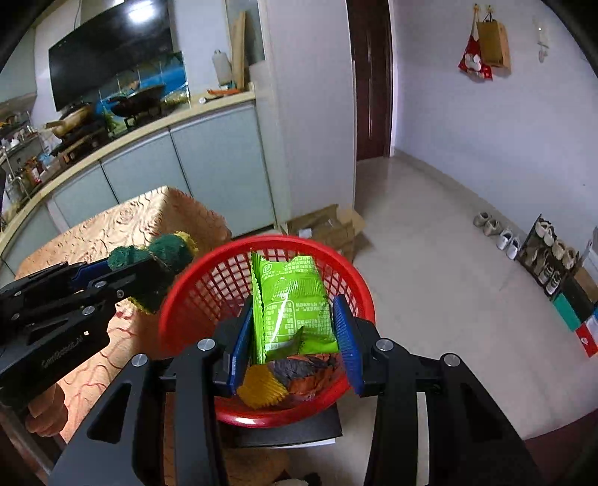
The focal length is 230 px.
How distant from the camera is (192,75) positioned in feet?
3.31

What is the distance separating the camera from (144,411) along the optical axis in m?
0.04

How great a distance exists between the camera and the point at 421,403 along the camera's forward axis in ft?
1.90

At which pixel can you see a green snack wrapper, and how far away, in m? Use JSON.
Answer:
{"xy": [292, 303], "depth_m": 0.099}

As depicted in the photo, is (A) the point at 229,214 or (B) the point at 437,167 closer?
(A) the point at 229,214

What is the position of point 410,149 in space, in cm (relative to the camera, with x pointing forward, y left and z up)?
(181.2, -104.5, 89.2)

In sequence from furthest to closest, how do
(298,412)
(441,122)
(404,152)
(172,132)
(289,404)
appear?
(404,152) → (441,122) → (172,132) → (289,404) → (298,412)

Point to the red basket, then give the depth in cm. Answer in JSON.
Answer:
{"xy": [348, 277], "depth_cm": 22.4}

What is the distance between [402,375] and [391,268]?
1078 mm

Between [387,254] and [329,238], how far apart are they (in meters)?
0.39

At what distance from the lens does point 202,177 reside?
957 millimetres

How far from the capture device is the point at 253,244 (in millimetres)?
271

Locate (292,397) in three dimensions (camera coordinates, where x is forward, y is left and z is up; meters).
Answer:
(0.209, 0.005, -0.162)

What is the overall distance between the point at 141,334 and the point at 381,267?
1.04m

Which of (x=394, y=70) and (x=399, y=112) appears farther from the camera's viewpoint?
(x=399, y=112)

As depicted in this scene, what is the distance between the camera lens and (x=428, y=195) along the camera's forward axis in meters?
1.47

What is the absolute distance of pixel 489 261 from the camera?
97.6 cm

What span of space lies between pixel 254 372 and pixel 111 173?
1027 mm

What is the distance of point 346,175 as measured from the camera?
0.94 meters
